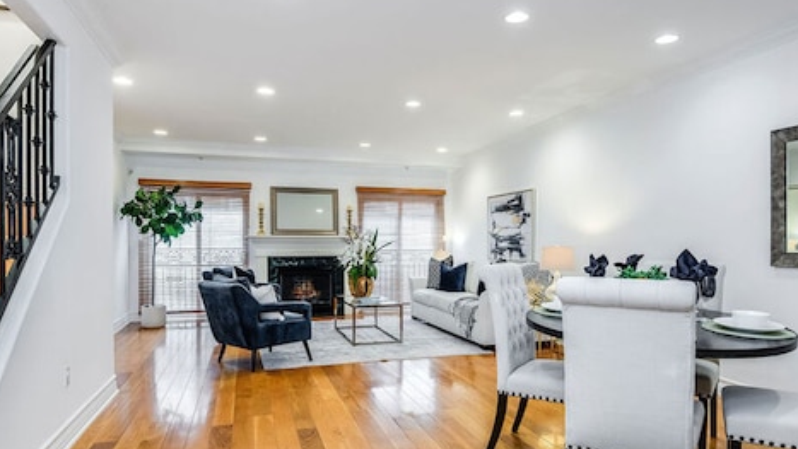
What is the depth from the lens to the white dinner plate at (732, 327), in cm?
214.6
